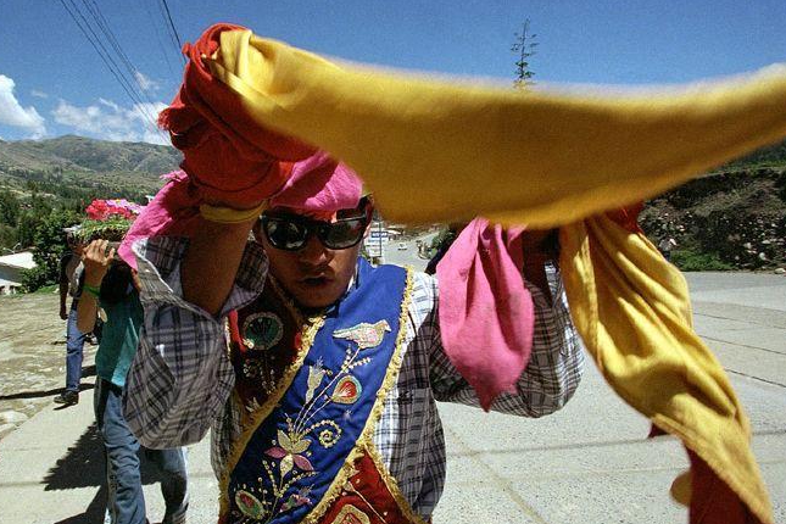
Determine the distance from the gold bracelet located at [230, 213] to the dark sunglasses located at [308, 227]. Use centimeters. Reply in plain English. Answer: ~21.2 centimeters
Determine the distance from the surface at [399, 115] to the surface at [485, 267]. Use centimeters. Reply in plain English. Answer: ~27.7 centimeters
Determine the distance from the surface at [594, 230] to the surface at [340, 318]. Use centimeters. Reply in plain English. Answer: ~37.6 centimeters
is the dark sunglasses located at [308, 227] further away than 38 centimeters from cam
(yes/no) Answer: yes
What's the camera depth reading for the gold bracelet? Use centimeters. Reply in plain English. Answer: Estimated at 63.3 centimeters.
How far off is the surface at [399, 115] from whoever took this picture? Use centimeters. Reply in plain English. Answer: Looks like 47.7 centimeters.
